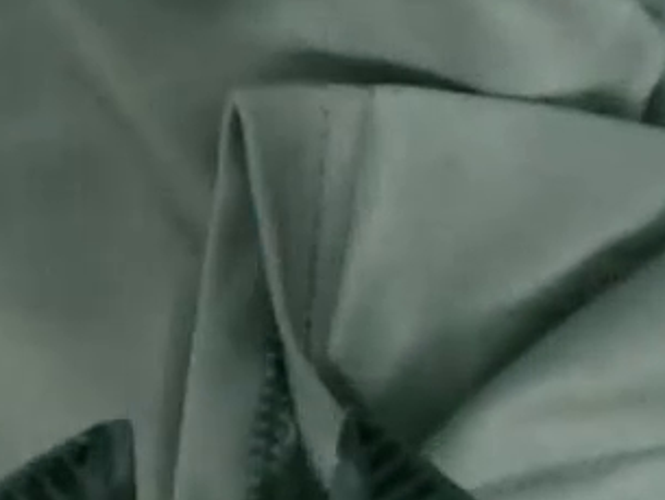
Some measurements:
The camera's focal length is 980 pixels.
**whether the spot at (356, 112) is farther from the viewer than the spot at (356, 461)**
Yes

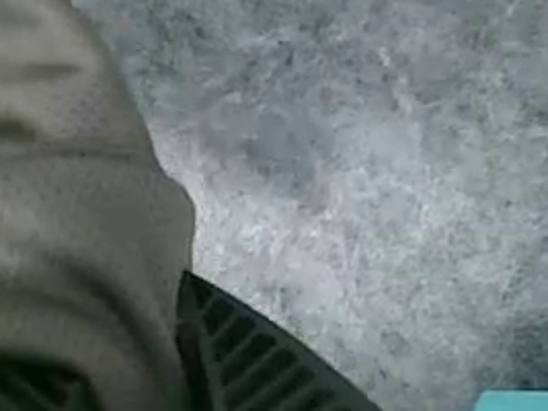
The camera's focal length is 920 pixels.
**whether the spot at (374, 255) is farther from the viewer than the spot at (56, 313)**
Yes

